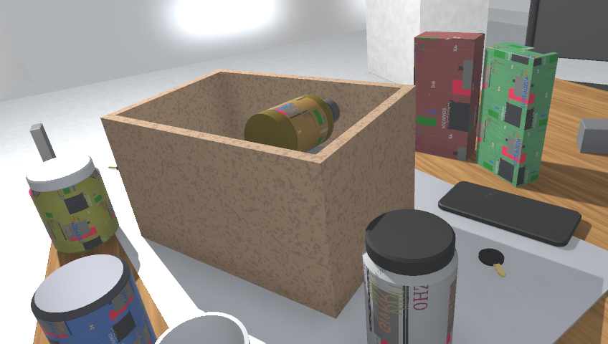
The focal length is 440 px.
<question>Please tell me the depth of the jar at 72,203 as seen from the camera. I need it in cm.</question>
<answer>53.0 centimetres.</answer>
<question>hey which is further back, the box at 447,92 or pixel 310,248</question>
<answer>The box at 447,92.</answer>
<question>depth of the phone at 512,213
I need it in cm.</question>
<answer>52.8 centimetres.</answer>
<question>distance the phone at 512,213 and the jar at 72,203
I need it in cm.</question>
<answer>53.1 centimetres.</answer>
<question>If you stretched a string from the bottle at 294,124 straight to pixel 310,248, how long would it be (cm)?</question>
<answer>12.1 centimetres.</answer>
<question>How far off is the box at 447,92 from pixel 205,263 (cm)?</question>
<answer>41.6 centimetres.</answer>
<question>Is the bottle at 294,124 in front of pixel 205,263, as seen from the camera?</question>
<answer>Yep.</answer>
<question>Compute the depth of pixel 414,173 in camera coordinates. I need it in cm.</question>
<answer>53.4 centimetres.</answer>
